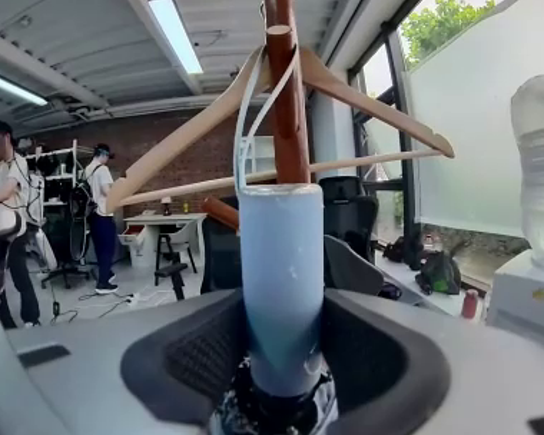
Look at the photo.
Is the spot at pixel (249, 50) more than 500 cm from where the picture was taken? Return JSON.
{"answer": false}
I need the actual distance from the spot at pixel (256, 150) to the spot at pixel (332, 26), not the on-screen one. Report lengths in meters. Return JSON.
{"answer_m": 2.065}
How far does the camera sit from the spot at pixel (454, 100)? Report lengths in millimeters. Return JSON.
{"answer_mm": 1040}
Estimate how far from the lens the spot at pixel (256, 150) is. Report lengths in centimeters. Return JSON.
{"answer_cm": 330.4}
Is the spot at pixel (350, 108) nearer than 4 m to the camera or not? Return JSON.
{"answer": true}
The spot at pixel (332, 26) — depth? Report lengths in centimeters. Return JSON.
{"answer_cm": 171.3}
